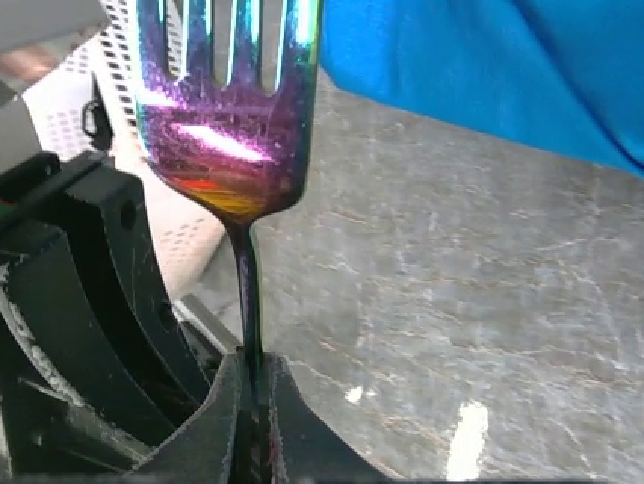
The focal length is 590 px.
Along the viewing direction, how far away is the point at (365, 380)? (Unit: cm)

38 cm.

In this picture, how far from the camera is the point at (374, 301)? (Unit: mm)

358 mm.

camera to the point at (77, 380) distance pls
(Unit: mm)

133 mm.

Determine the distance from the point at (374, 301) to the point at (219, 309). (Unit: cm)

24 cm.

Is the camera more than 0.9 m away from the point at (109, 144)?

No.

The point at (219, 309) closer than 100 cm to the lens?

Yes.

